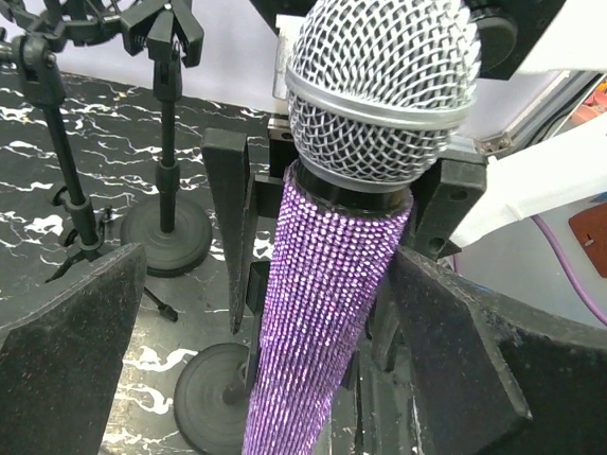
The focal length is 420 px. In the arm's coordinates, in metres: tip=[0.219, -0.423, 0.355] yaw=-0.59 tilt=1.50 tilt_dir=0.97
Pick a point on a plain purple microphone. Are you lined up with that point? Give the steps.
Plain purple microphone: pixel (381, 72)
Where the gripper would land if lowered straight down: (266, 254)
Offset right in the image ~ 0.011 m
Offset up in the image ~ 0.007 m
Image right, in the arm's axes = (cos(yaw), sin(yaw)) = (cos(-0.59), sin(-0.59)) = (0.831, -0.556)
Image up, in the arm's axes = (-sin(yaw), cos(yaw)) = (0.556, 0.831)
Move = offset right * image right + offset up * image up = 0.011 * (0.831, -0.556) + 0.007 * (0.556, 0.831) = (0.013, 0.000) m
New position = tip + move = (0.219, -0.423) + (0.013, 0.000) = (0.232, -0.423) m
Distance to move = sqrt(0.013**2 + 0.000**2) = 0.013 m
Lined up (within 0.02 m)? 0.013 < 0.02, so yes
